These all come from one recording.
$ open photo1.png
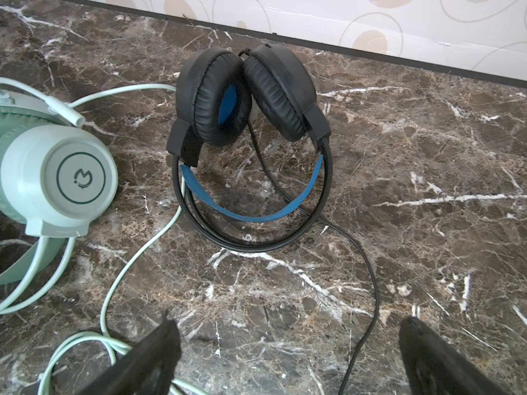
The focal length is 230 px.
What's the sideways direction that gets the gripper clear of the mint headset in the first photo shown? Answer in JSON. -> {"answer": "right"}
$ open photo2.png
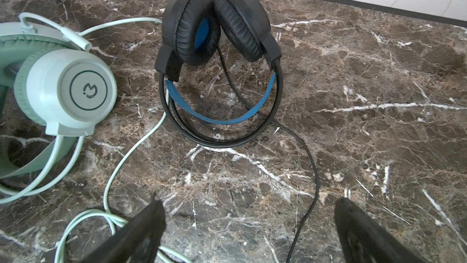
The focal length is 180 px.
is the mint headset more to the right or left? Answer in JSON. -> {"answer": "left"}
